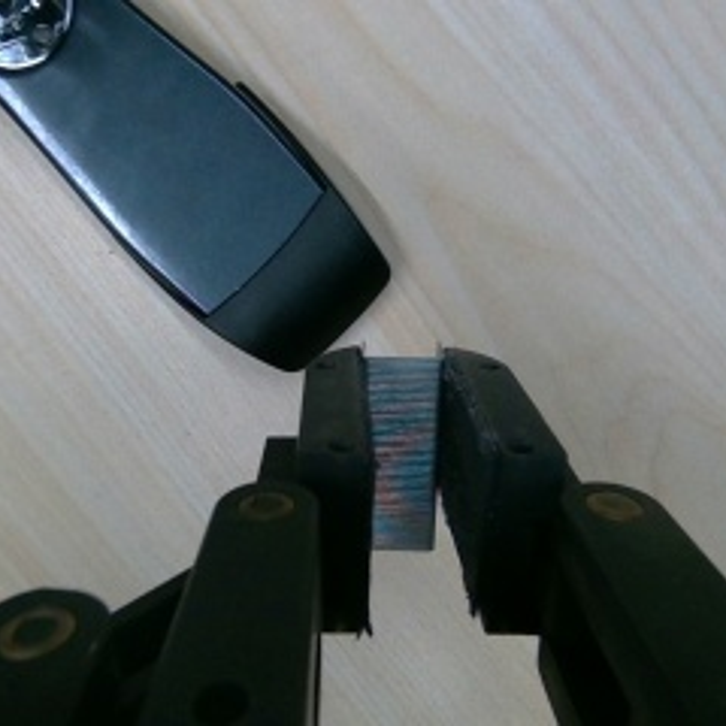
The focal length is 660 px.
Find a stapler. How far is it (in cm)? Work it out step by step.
Pixel: (161, 167)
Opposite edges: (85, 201), (214, 73)
Size in pixels = √((214 - 85)² + (201 - 73)²) = 182 px
Real size ≈ 4.5 cm
Depth = focal length × real size / size in pixels = 660 × 4.5 / 182 = 16.3 cm
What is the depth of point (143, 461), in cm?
18.9
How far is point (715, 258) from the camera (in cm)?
16.9
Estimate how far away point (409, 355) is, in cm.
17.9
